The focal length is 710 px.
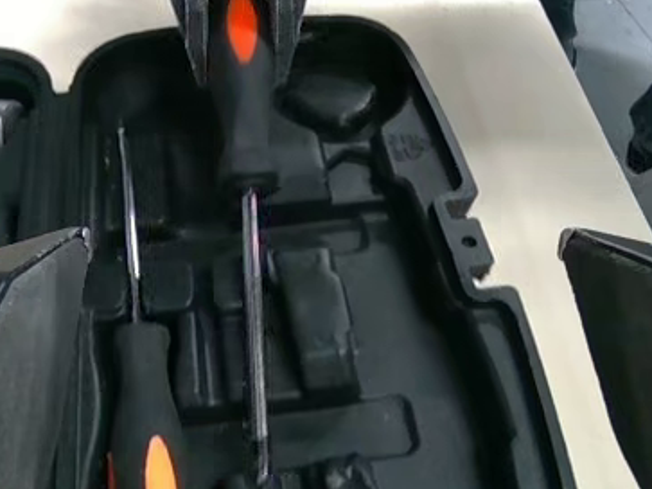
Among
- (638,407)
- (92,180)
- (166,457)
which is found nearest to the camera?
(638,407)

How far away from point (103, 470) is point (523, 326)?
13.7 centimetres

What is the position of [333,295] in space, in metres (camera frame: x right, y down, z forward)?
(0.002, 0.017, 0.238)

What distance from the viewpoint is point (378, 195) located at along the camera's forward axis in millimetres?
273

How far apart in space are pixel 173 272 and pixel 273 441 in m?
0.066

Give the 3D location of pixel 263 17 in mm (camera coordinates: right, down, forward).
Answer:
(-23, -83, 255)

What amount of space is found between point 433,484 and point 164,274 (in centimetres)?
10.9

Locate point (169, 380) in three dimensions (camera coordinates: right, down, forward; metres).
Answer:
(-0.050, 0.043, 0.224)

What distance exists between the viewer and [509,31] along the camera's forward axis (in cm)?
36.1

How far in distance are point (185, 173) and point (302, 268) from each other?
0.066m

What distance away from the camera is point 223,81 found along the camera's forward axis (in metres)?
0.243

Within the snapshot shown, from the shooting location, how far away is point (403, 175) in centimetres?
26.8

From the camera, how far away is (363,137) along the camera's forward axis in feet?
0.937

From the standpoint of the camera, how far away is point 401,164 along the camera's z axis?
0.889 ft

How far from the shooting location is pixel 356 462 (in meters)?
0.213

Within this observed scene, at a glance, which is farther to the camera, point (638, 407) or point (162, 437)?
point (162, 437)

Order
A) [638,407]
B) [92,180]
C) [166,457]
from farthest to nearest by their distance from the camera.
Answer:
1. [92,180]
2. [166,457]
3. [638,407]

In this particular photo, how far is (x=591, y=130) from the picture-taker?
0.324 metres

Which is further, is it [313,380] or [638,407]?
[313,380]

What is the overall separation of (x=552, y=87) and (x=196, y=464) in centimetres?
23.9

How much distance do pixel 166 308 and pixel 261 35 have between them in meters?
0.103

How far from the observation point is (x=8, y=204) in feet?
0.809

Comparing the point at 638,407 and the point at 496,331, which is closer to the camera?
the point at 638,407
